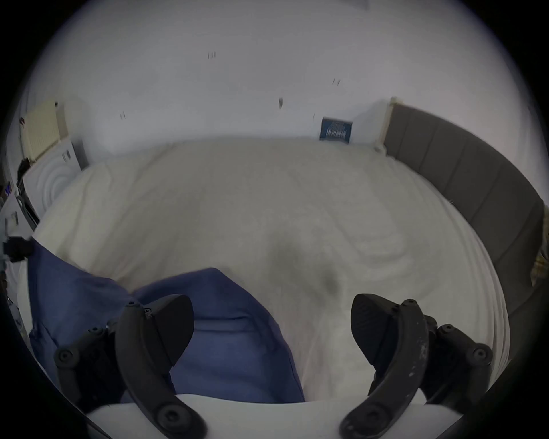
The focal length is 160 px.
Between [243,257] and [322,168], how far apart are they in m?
0.355

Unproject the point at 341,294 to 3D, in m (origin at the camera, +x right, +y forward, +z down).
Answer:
(0.089, 0.190, 0.100)

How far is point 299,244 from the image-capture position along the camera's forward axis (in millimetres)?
249

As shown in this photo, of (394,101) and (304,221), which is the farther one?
(394,101)

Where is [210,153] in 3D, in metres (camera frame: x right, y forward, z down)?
(-0.237, 0.535, -0.246)

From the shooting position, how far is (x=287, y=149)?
0.571m

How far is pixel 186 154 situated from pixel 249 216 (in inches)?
17.57

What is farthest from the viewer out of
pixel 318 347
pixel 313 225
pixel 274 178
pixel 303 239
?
pixel 274 178

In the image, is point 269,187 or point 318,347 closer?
point 318,347

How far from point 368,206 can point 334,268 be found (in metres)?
0.187

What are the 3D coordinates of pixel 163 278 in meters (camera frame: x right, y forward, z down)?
(-0.162, 0.192, 0.086)

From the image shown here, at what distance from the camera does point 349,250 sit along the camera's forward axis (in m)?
0.240

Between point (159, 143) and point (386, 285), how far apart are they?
1141 mm

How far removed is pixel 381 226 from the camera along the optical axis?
0.913 ft

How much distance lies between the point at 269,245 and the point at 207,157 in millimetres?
421

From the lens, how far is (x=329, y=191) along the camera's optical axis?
358 mm

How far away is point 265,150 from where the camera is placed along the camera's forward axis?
552 millimetres

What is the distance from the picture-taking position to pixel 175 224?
10.56 inches

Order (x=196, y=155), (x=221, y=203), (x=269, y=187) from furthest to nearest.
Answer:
1. (x=196, y=155)
2. (x=269, y=187)
3. (x=221, y=203)

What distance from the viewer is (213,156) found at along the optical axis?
502mm

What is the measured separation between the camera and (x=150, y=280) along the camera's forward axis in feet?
0.607

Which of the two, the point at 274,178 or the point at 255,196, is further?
the point at 274,178

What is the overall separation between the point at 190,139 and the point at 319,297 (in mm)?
937
